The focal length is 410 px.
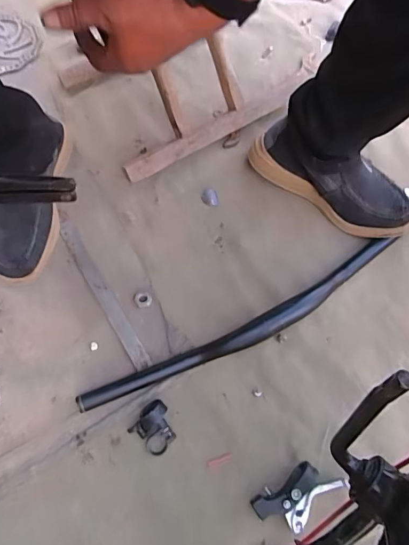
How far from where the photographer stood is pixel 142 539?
460 mm

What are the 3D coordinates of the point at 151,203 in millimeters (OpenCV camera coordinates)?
(-82, -107, 639)

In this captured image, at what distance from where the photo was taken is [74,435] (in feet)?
1.627

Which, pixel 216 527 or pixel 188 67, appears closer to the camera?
pixel 216 527

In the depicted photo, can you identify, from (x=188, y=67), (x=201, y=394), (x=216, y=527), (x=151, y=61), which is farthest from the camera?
(x=188, y=67)

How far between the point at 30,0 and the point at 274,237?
2.392ft

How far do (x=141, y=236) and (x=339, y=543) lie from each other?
44.0 cm

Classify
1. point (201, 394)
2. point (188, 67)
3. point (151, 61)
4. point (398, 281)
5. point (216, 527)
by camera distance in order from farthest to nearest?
point (188, 67) > point (398, 281) > point (201, 394) > point (216, 527) > point (151, 61)

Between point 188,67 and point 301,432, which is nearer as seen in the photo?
point 301,432

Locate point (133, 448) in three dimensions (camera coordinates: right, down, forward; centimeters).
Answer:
(-8.5, 21.2, 49.6)

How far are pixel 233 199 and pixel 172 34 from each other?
31.2 centimetres

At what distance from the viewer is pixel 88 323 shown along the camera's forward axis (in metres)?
0.556

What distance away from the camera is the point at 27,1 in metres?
0.851

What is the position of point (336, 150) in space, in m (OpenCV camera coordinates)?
(0.167, -0.155, 0.525)

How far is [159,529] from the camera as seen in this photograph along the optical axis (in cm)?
46.3

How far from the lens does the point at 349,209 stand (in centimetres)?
59.7

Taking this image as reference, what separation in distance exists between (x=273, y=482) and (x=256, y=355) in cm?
15.0

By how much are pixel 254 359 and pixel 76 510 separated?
0.901ft

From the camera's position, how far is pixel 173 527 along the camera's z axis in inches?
18.25

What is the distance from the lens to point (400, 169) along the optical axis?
68.3 centimetres

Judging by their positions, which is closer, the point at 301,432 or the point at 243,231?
the point at 301,432

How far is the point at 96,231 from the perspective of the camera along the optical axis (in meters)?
0.603

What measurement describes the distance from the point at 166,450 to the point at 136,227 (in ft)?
1.021
